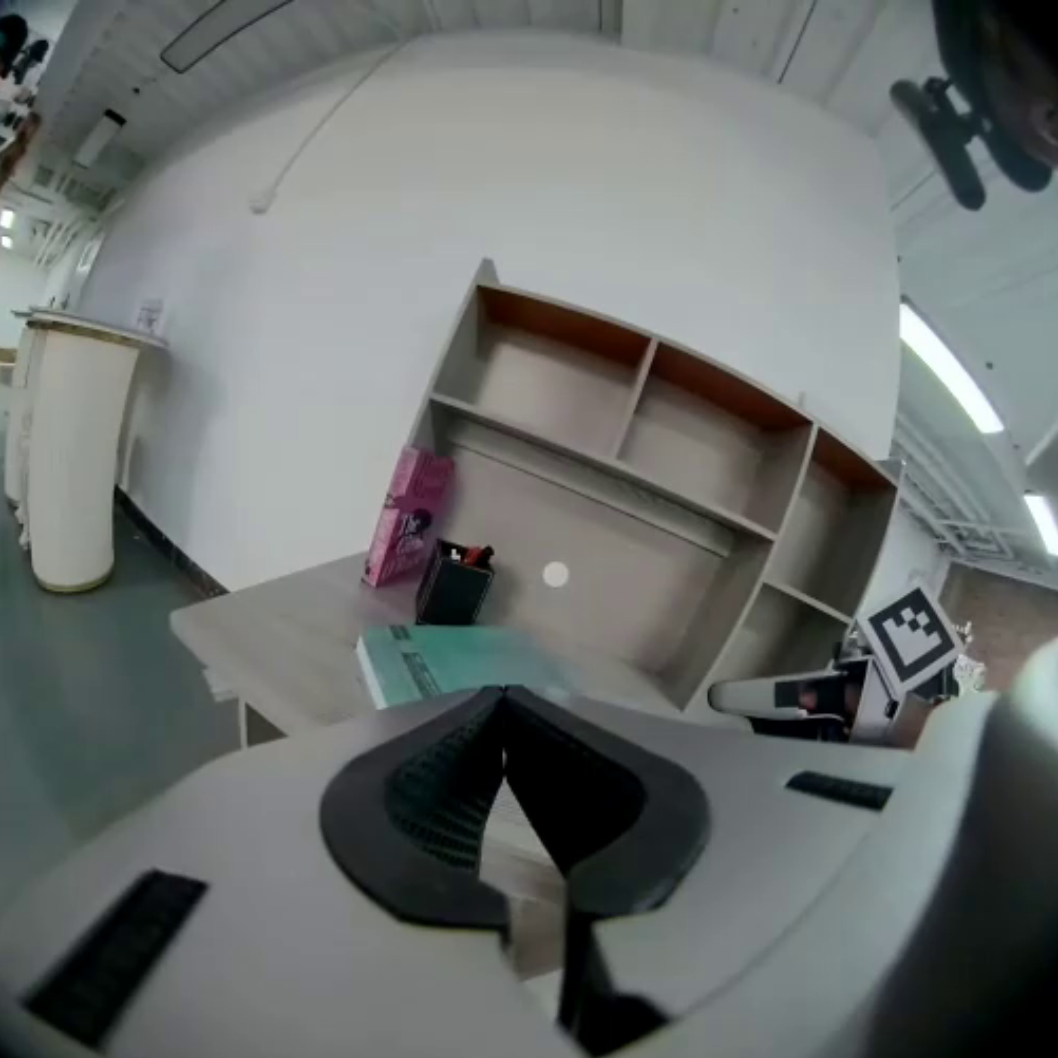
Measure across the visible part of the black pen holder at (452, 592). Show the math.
Actual size ≈ 9.4 cm
Edge pixels: (424, 578), (483, 601)
Apparent size = √((483 - 424)² + (601 - 578)²) = 63 px
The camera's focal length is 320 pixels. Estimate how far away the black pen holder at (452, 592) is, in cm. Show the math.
Depth = focal length × actual size / apparent size = 320 × 9.4 / 63 = 47.7 cm
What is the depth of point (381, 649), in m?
0.338
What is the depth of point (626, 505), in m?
0.571
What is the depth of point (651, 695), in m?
0.511
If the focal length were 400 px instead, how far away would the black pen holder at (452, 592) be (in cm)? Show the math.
Depth = focal length × actual size / apparent size = 400 × 9.4 / 63 = 59.7 cm
